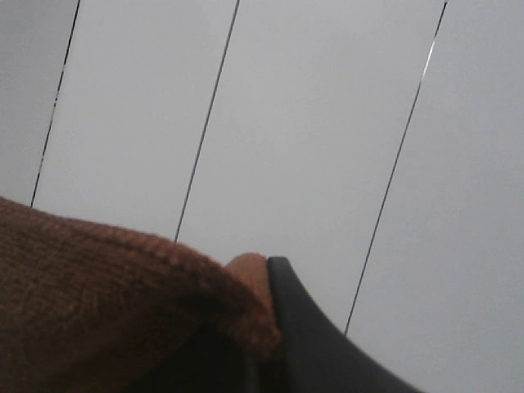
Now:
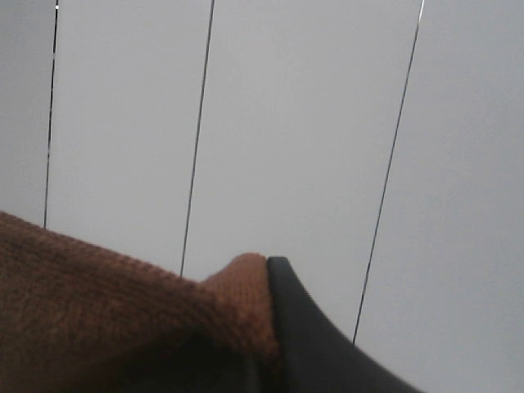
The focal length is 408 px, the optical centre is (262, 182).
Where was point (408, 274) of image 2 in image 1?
[392, 327]
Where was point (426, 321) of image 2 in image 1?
[406, 377]
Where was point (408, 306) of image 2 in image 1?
[388, 360]
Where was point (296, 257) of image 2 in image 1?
hidden
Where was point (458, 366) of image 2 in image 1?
out of view
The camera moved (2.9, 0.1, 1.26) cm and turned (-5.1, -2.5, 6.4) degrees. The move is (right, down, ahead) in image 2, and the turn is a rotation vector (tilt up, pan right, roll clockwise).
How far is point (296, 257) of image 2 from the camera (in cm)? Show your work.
Match in image 1: hidden, so can't triangulate
Depth by eye ≈ 78.8 cm
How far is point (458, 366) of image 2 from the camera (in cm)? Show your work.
Match in image 1: out of view, so can't triangulate
Depth by eye ≈ 77.6 cm
